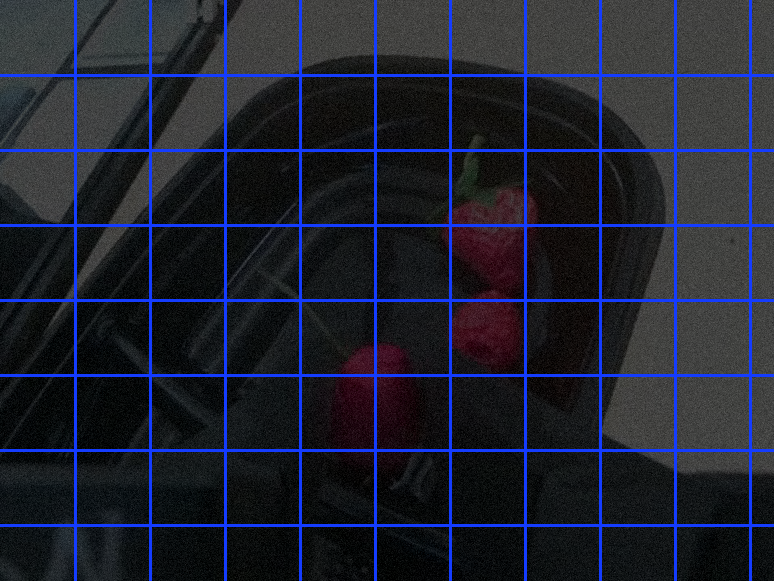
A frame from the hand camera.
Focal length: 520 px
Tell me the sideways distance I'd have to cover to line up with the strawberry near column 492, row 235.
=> 48 mm to the right
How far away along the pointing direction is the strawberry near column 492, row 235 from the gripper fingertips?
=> 80 mm
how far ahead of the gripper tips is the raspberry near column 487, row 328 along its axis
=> 59 mm
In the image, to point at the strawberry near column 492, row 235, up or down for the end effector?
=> up
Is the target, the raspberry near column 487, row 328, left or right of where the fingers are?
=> right
